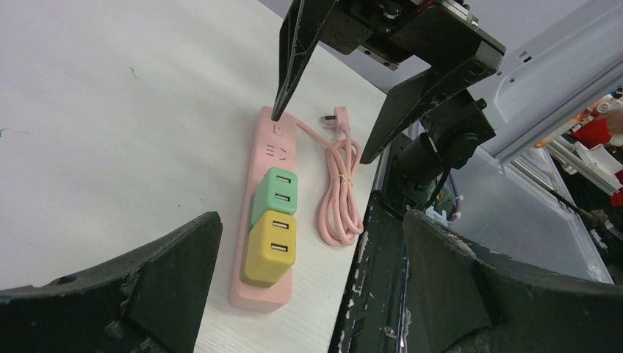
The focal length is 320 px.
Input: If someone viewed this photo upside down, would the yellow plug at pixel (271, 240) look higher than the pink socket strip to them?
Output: yes
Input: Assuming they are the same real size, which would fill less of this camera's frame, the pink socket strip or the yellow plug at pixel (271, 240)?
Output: the pink socket strip
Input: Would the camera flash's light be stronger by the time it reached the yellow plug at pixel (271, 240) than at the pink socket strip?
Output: yes
